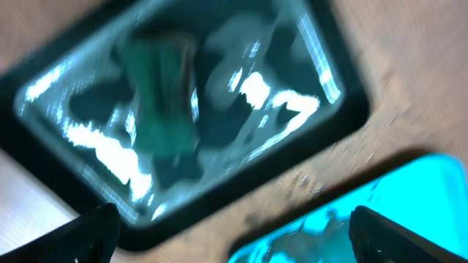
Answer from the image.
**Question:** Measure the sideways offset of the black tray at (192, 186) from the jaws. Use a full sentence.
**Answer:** Taken left-right from the claw, the black tray is located 4.4cm left.

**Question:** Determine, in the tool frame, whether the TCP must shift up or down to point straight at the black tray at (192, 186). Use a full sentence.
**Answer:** For pointing at the black tray at (192, 186), the required vertical shift in the gripper's own frame is down.

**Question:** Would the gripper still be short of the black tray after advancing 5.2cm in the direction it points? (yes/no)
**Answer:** Yes

